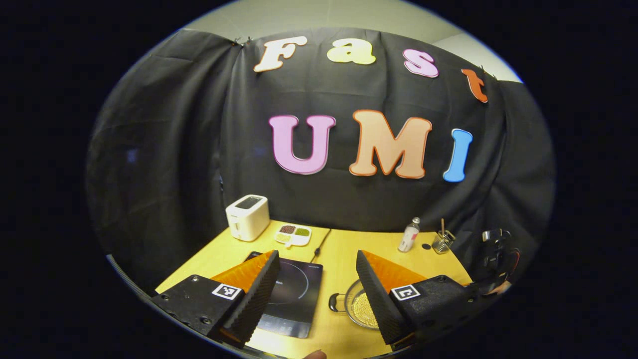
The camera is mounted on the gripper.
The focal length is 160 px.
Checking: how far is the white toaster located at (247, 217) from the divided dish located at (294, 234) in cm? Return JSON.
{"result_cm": 23.3}
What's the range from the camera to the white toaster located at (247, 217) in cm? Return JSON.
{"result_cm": 57.8}
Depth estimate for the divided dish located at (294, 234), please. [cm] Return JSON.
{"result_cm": 68.6}
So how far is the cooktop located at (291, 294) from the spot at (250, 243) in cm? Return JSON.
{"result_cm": 34.8}
